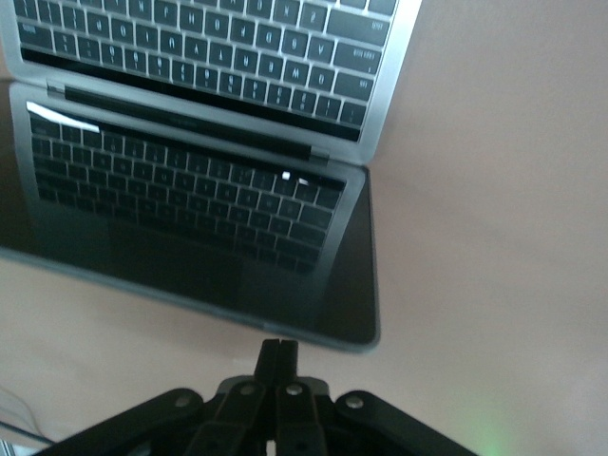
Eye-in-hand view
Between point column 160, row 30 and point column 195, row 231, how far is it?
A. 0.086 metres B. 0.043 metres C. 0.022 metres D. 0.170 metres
D
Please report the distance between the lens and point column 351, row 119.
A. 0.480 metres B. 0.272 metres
B
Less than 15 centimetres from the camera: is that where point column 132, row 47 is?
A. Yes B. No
B
